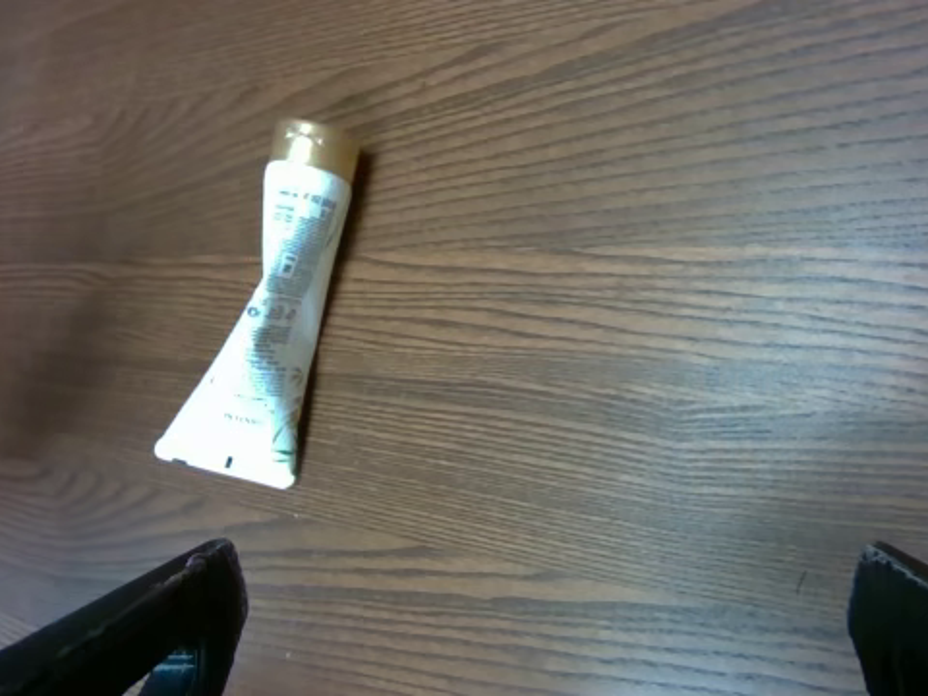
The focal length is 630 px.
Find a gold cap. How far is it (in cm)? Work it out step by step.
Location: (319, 145)
Opposite edges: (275, 135), (356, 159)
Size in the image = sqrt((356 - 275)**2 + (159 - 135)**2) = 84 px
Physical size ~ 4.6 cm
Depth = focal length * physical size / size in the image = 630 * 4.6 / 84 = 34.5 cm
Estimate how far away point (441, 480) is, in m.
0.344
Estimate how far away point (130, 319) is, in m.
0.463
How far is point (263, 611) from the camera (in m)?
0.388
